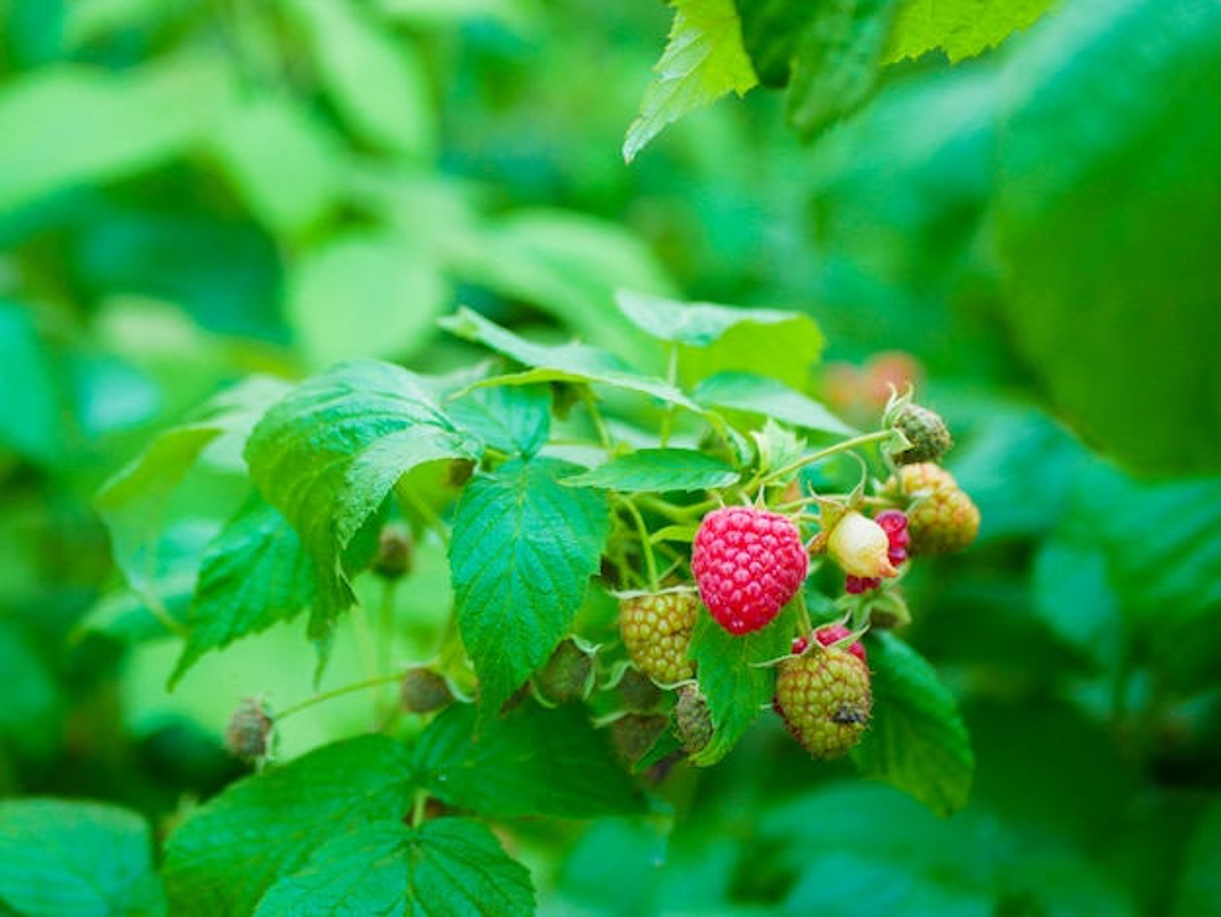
Question: Would the jagged-edged leaf @ (346, 459) be more than 53cm from the camera in this shot?
Answer: No

Question: camera to the thin stem @ (336, 693) distance pls
Measure in centimetres.
Answer: 34.5cm

Question: Say which is more distant from the camera: the point at (1206, 562) or the unripe green raspberry @ (826, 699).
Answer: The point at (1206, 562)

Question: What's the distance from my viewpoint to the ripe red raspberry @ (748, 566) in centimetres?
Answer: 29.2cm

